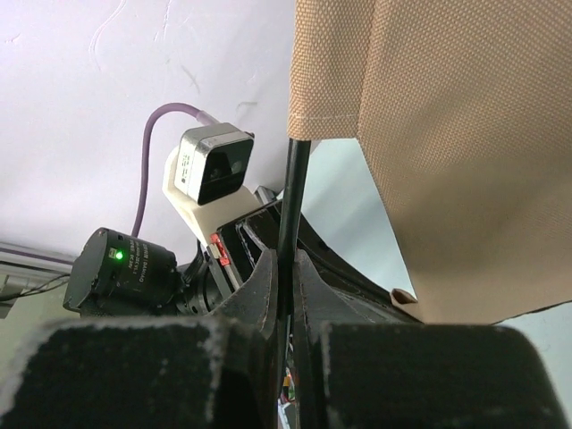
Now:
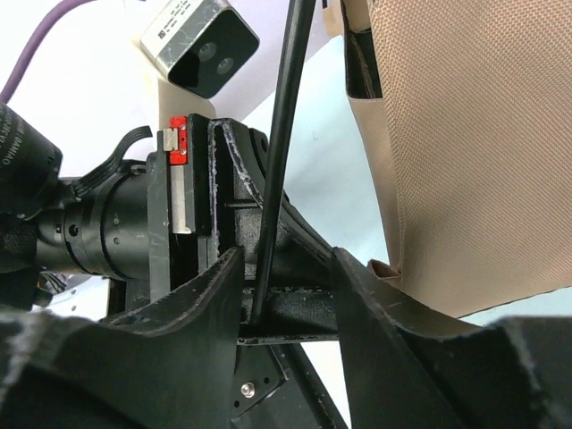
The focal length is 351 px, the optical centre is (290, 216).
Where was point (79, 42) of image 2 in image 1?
[170, 126]
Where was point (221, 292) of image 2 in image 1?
on the gripper
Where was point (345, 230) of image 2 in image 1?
[400, 261]
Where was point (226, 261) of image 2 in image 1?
moved
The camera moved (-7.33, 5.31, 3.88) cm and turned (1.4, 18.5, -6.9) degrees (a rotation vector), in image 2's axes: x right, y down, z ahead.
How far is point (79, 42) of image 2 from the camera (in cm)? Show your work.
In image 1: (170, 126)
Lens distortion: small
Corrected for the turn = (170, 126) rotated by (-1.4, -18.5, 6.9) degrees = (38, 96)
Parallax in y = 96 - 42 = 54 px
Pixels from centre = 96 - 216 = -120 px
Depth = (focal length * move down - pixels from centre * move ahead) / parallax = (351 * 5.31 - (-120) * 3.88) / 54 = (1863.81 - (-465.6)) / 54 = 2329.41 / 54 = 43.1 cm
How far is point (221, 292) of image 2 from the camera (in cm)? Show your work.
In image 1: it moves with the camera, so can't triangulate
Estimated depth ≈ 9.5 cm
